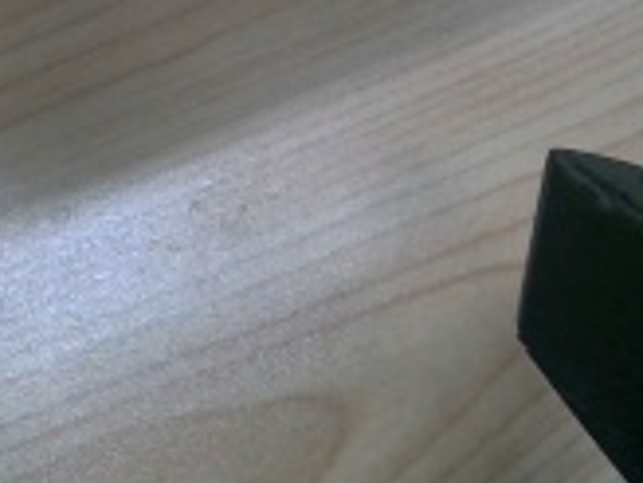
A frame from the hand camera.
- camera-to-point (139, 80) minus camera-to-point (570, 159)?
- About 2.7 centimetres.
- what is distance of point (182, 280) to the camera
- 12.2 centimetres, roughly.
- Determine whether point (346, 327) is positioned at a distance of less than 18 centimetres from the camera. Answer yes or no.
- yes
- How far is point (119, 147) located from point (139, 80)?
- Straight line: 1.2 centimetres.
